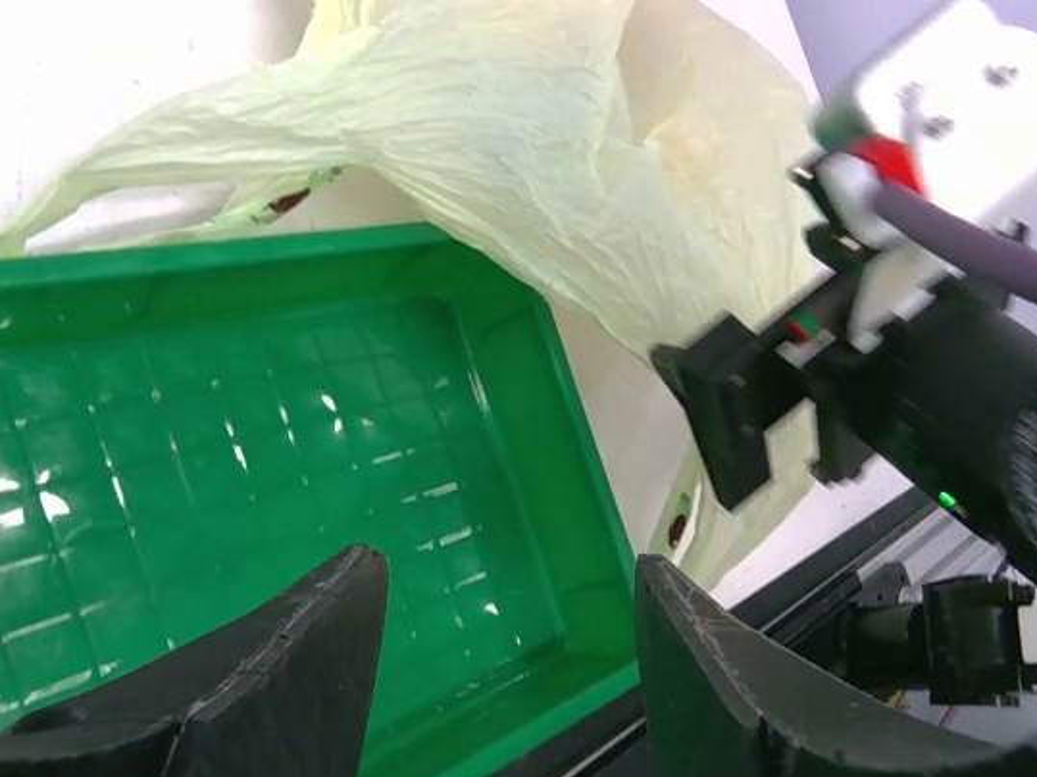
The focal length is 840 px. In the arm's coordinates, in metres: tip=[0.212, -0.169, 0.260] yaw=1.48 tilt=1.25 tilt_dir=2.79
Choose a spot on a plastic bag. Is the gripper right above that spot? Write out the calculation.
Plastic bag: at (581, 125)
Spot straight below the gripper: (152, 640)
Gap right in the picture ~ 0.123 m
Gap up in the picture ~ 0.229 m
Picture right, in the arm's axes = (cos(yaw), sin(yaw)) = (cos(1.48), sin(1.48)) = (0.091, 0.996)
Picture up, in the arm's axes = (-sin(yaw), cos(yaw)) = (-0.996, 0.091)
Move = gap right * picture right + gap up * picture up = 0.123 * (0.091, 0.996) + 0.229 * (-0.996, 0.091) = (-0.217, 0.143) m
Target = tip + move = (0.212, -0.169) + (-0.217, 0.143) = (-0.005, -0.026) m
Distance to move = sqrt((-0.217)**2 + 0.143**2) = 0.260 m
Lined up (within 0.02 m)? 0.260 >= 0.02, so no
